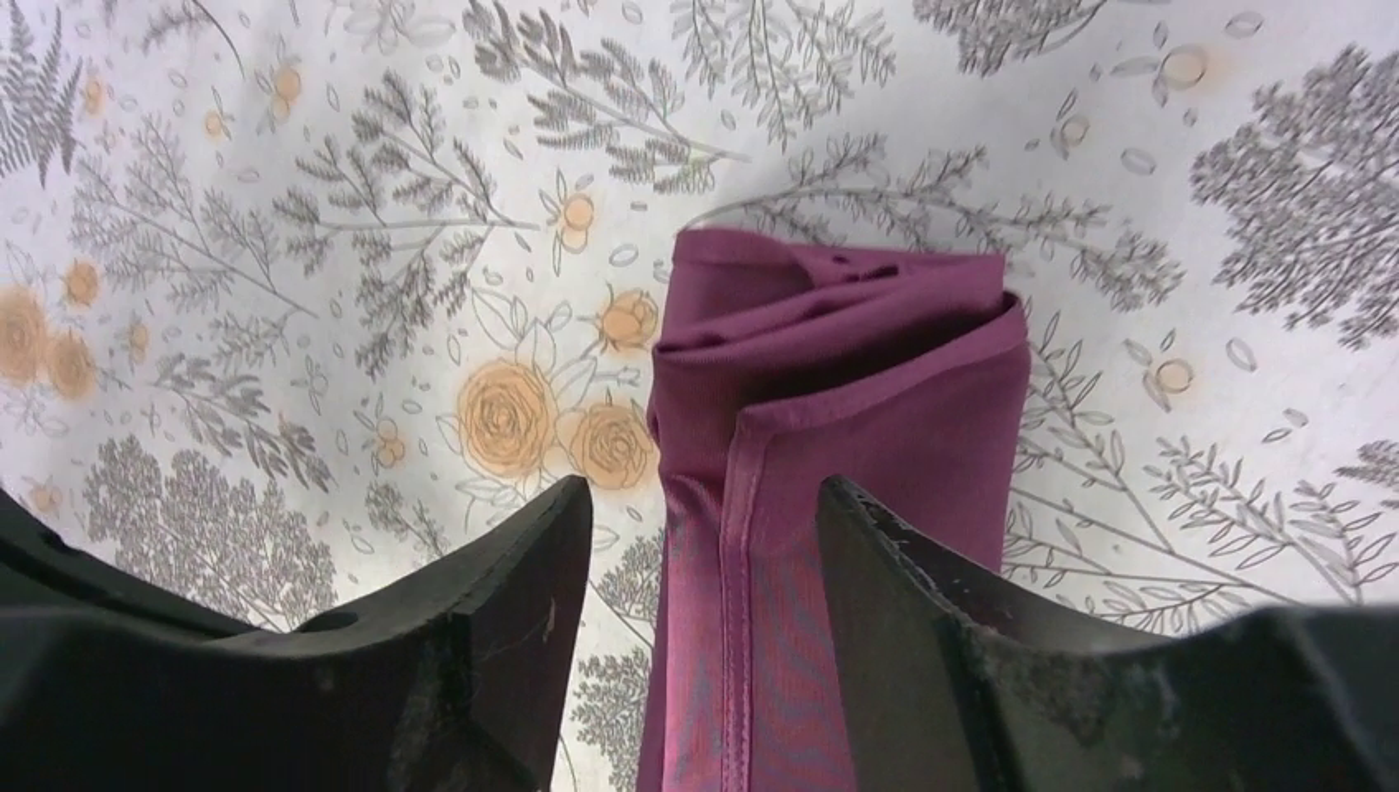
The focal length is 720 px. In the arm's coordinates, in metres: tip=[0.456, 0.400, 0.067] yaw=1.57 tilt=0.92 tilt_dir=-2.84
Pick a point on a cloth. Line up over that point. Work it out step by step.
Cloth: at (842, 353)
Where the gripper would land: (746, 476)
Offset right in the picture ≈ 0.022 m
Offset up in the picture ≈ 0.030 m
Picture right, in the arm's axes = (cos(yaw), sin(yaw)) = (cos(1.57), sin(1.57)) = (0.001, 1.000)
Picture up, in the arm's axes = (-sin(yaw), cos(yaw)) = (-1.000, 0.001)
Move = offset right × picture right + offset up × picture up = 0.022 × (0.001, 1.000) + 0.030 × (-1.000, 0.001) = (-0.030, 0.022) m
New position = tip + move = (0.456, 0.400) + (-0.030, 0.022) = (0.426, 0.422) m
Length of the move = √((-0.030)² + 0.022²) = 0.037 m
Lined up before moving (within 0.02 m)? 0.037 ≥ 0.02, so no
